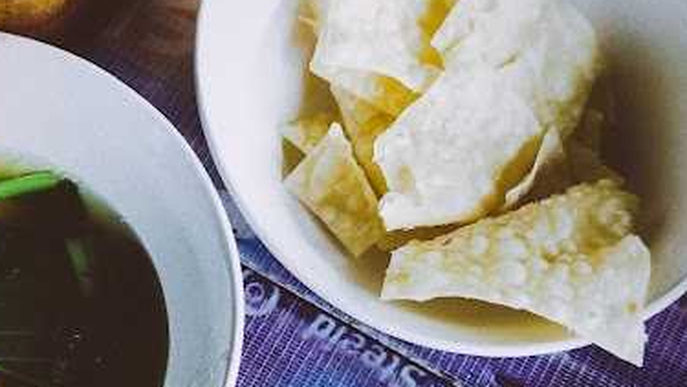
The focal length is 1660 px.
- How far does the camera sit from pixel (99,125) (centimeters)? Just the number.
= 46.9
- Length of the straight line joining pixel (99,125) and the fried wonton cracker near (545,265) (centimeters)? Just the number.
= 13.1
- Can you tell how far the fried wonton cracker near (545,265) is from the camera (centimeters)? Just the number.
= 45.5
- What's the distance to pixel (105,353) from the camera position (centimeters)? Just the number.
= 49.0
